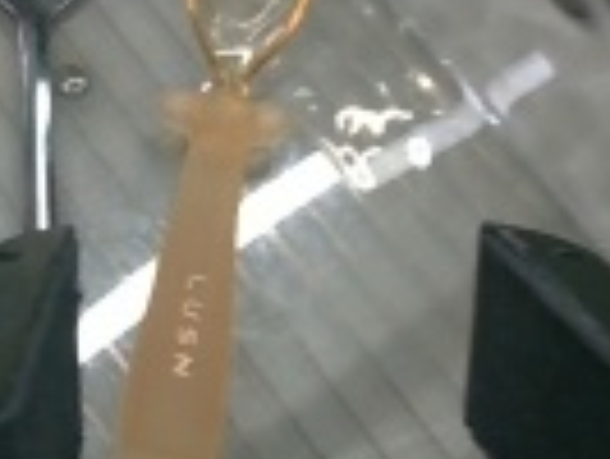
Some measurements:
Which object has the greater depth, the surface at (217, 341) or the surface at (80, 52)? The surface at (80, 52)
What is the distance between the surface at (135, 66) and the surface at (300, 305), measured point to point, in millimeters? About 62 mm
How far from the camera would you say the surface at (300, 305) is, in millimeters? About 199 mm
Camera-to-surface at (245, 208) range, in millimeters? About 204 mm
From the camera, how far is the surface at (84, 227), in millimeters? About 195 mm
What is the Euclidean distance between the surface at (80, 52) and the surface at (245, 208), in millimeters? About 49 mm
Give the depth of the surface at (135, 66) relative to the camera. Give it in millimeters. About 211 mm
